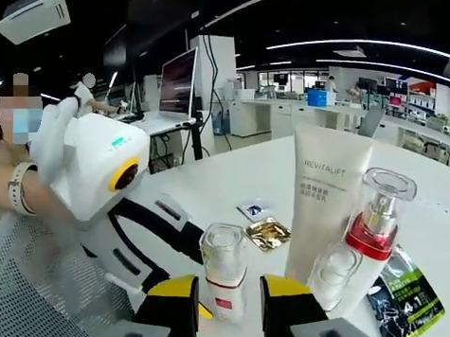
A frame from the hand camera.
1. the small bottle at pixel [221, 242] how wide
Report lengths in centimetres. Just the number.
3.1
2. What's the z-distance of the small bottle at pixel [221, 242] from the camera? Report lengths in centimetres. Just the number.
13.0
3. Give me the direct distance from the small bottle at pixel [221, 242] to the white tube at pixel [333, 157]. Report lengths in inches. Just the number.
3.7
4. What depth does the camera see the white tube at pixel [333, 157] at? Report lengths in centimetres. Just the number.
12.0
